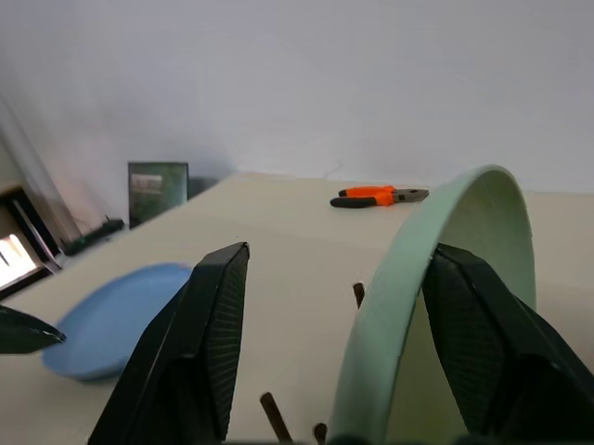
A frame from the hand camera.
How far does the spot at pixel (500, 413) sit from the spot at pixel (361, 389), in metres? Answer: 0.025 m
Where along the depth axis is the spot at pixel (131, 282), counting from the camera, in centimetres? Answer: 51.5 cm
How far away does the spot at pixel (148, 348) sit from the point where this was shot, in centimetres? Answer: 6.5 cm
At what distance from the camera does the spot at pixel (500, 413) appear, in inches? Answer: 2.6 in
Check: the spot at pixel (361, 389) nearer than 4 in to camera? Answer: yes
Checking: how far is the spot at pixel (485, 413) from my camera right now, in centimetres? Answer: 6.8 cm
